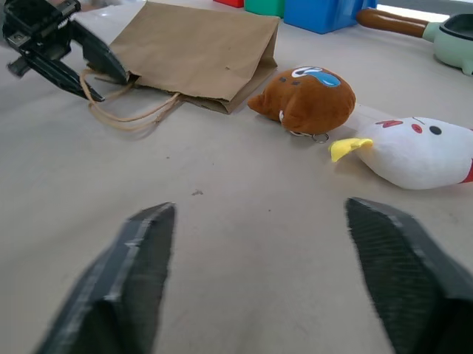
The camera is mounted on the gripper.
Can I get the width of the brown toy at (309, 99)?
(A) 16.7 cm (B) 3.6 cm (C) 36.0 cm (D) 7.8 cm
=> D
Kindly provide the distance between the paper bag at (208, 55) and the brown toy at (309, 99).
(A) 10.5 cm (B) 16.4 cm
=> B
